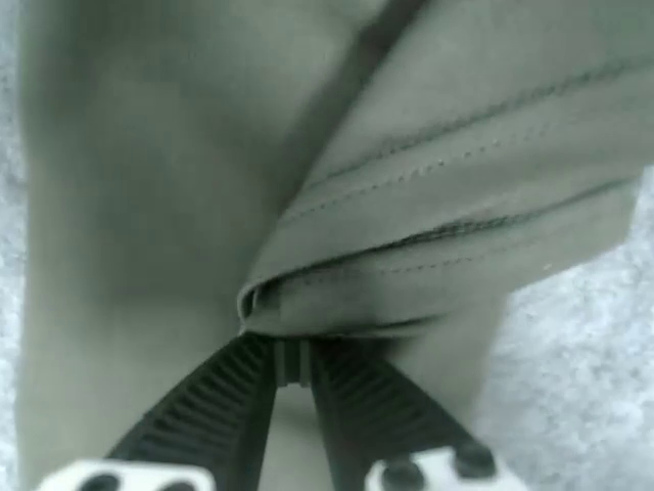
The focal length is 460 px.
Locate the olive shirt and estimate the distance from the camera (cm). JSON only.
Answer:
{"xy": [459, 124], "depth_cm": 10.0}

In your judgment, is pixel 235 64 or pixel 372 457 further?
pixel 235 64

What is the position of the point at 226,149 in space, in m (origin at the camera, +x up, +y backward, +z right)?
(0.023, -0.110, -0.024)

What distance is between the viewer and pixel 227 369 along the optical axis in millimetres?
105

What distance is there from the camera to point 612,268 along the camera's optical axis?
12.5 centimetres

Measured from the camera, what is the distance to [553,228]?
0.107m

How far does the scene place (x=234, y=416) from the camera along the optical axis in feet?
0.298

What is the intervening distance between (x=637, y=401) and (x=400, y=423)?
0.097m

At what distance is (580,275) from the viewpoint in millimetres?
126

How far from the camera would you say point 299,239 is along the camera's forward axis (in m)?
0.113

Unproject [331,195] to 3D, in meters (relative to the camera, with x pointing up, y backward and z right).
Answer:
(0.012, -0.108, 0.001)

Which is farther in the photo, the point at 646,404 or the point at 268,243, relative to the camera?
the point at 646,404

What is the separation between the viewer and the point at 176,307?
0.126 m

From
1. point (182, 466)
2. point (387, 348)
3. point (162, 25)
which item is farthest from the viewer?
point (387, 348)

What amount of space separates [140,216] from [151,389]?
0.053 meters

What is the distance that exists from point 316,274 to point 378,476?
53 millimetres

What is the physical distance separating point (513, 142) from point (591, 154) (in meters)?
0.018

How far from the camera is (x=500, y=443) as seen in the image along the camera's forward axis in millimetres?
148
